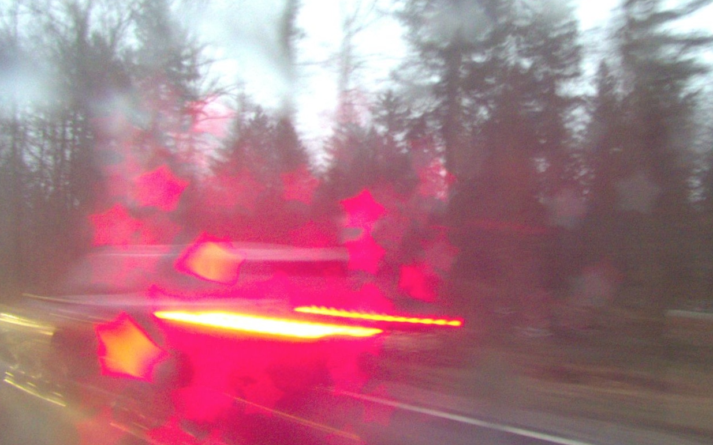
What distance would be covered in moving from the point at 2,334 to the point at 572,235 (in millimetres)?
14065

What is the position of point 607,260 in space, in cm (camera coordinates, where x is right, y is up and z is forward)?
(712, -104, 1589)

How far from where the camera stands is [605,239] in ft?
52.1

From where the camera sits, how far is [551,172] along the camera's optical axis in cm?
1557

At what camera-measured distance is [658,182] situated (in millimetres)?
12080

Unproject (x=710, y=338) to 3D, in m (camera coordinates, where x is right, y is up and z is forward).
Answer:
(2.96, -0.94, 4.58)

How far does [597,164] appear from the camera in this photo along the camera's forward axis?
15.2m

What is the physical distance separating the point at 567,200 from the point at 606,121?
8.94 feet

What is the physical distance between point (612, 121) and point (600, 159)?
1.12 m

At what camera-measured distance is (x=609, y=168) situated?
51.9 feet

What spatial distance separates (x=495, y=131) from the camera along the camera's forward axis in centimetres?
1962

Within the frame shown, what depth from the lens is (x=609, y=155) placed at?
15891mm

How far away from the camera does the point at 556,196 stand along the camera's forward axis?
51.9ft

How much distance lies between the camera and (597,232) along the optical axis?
52.2 feet

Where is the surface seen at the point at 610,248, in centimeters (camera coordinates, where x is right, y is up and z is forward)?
(721, -73, 1586)
